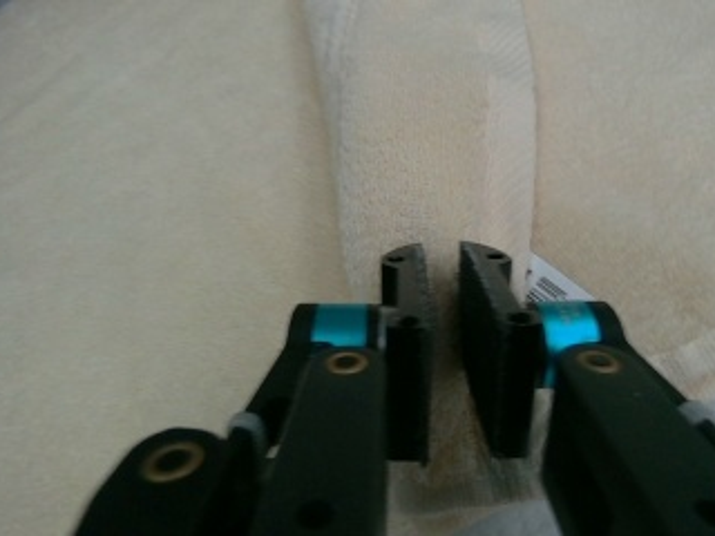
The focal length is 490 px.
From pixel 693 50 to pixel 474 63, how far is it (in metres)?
0.07

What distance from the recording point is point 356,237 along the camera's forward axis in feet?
0.40

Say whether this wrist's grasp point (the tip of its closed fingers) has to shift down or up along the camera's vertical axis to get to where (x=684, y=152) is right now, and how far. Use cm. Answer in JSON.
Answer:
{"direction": "up", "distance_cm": 3.8}

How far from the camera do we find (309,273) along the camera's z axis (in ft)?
0.46

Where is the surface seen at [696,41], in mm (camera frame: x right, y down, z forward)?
(107, -72, 145)

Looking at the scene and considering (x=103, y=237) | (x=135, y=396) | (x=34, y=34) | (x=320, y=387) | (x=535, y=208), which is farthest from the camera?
(x=34, y=34)

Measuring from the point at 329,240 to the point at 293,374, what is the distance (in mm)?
70

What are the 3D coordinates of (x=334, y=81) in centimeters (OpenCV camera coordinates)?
(-0.8, -6.4, 16.7)

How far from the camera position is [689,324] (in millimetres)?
85

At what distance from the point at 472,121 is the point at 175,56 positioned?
153 millimetres

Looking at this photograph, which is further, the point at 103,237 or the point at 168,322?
the point at 103,237

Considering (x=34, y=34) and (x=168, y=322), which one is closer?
(x=168, y=322)

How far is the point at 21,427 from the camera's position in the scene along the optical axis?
0.472 ft

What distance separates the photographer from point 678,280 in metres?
0.09

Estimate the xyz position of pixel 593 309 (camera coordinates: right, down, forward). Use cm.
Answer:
(3.9, 0.7, 7.8)

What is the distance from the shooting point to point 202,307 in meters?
0.15

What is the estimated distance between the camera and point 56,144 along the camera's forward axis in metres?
0.21

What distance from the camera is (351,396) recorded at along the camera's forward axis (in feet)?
0.20

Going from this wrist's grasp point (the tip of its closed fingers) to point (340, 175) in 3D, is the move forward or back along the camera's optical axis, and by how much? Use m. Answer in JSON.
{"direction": "forward", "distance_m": 0.031}

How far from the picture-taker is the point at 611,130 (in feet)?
0.45

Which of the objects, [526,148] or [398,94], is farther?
[398,94]

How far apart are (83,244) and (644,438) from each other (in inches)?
7.08

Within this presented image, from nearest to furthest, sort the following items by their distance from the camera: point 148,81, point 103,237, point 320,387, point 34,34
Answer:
point 320,387 → point 103,237 → point 148,81 → point 34,34

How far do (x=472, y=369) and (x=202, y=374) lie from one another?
79mm

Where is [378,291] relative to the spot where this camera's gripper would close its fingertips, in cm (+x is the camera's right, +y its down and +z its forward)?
(-1.2, -0.1, -0.2)

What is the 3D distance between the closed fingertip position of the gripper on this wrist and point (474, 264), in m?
0.02

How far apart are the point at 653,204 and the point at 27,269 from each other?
20.1 cm
